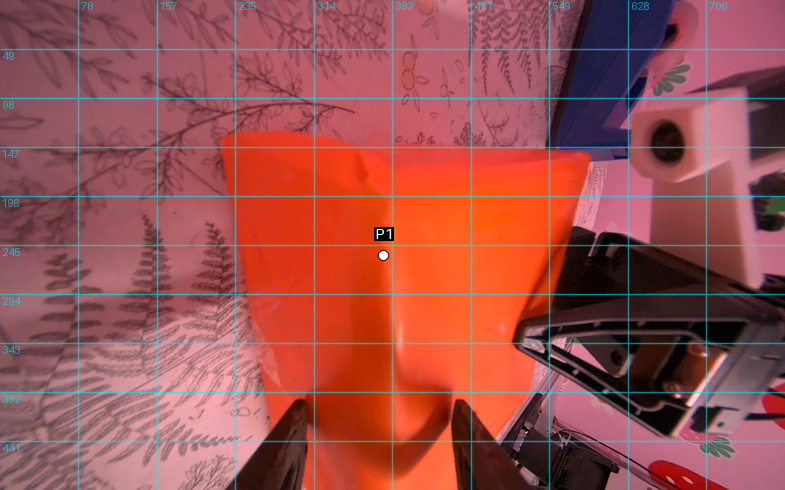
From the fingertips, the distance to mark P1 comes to 2.4 in.
